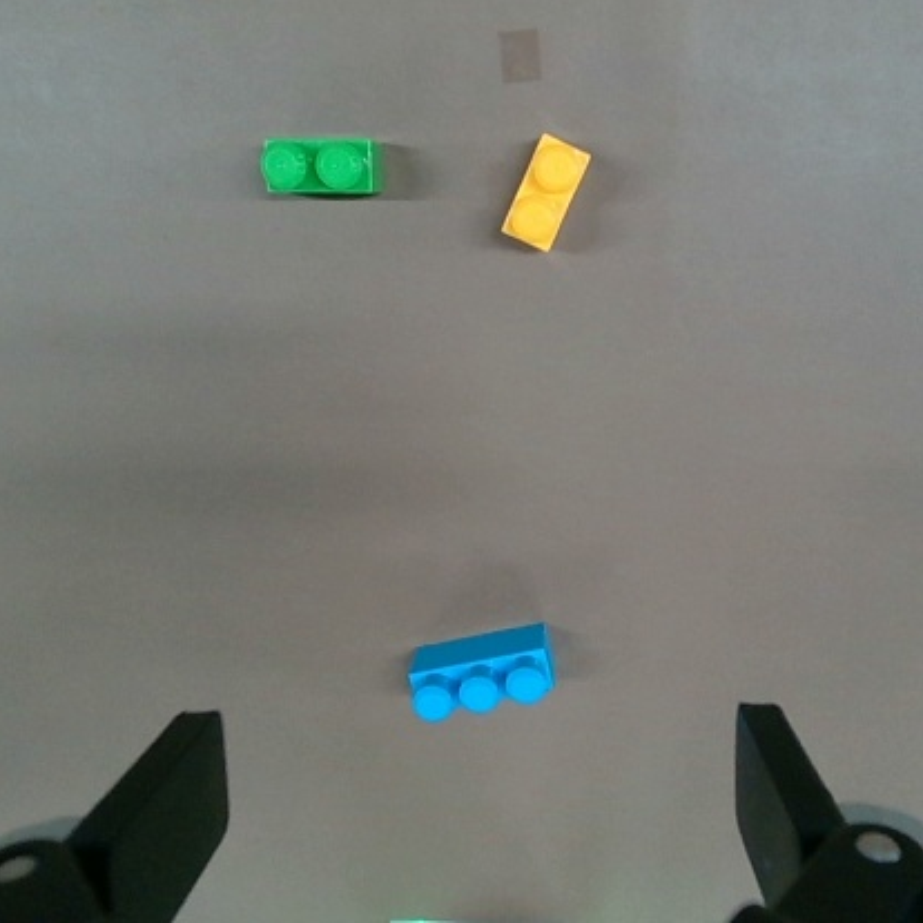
[request] If the green brick at pixel <297, 166> were mistakenly moved to exactly where the block at pixel <471, 672> is, would it shift to the left or right?
[reply] right
[request] If a person described the green brick at pixel <297, 166> as being to the left of the block at pixel <471, 672> here, did they make an error?
[reply] no
